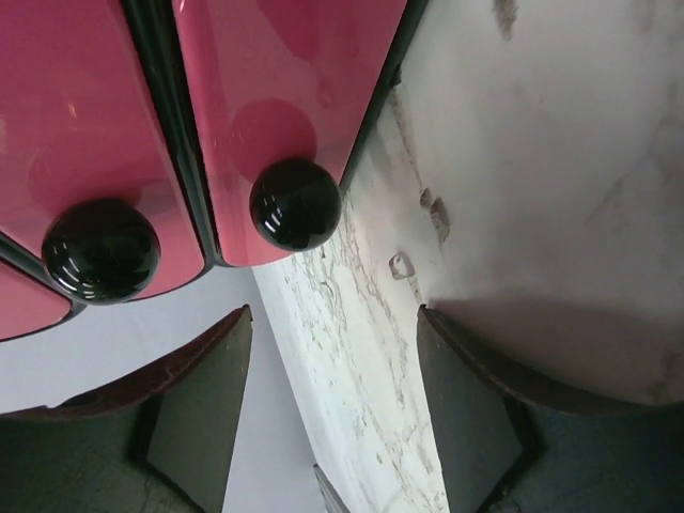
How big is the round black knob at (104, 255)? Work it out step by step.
Real size ≈ 3.0 cm
Endpoints: (63, 213), (140, 291)
Size in pixels = sqrt((140 - 63)^2 + (291 - 213)^2) = 110 px
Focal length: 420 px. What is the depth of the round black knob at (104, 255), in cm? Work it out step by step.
Depth = focal length * real size / size in pixels = 420 * 3.0 / 110 = 11.5 cm
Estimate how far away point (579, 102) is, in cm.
7.1
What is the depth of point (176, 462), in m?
0.080
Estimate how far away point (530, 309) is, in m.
0.099
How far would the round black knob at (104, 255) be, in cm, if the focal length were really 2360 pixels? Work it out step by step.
Depth = focal length * real size / size in pixels = 2360 * 3.0 / 110 = 64.4 cm
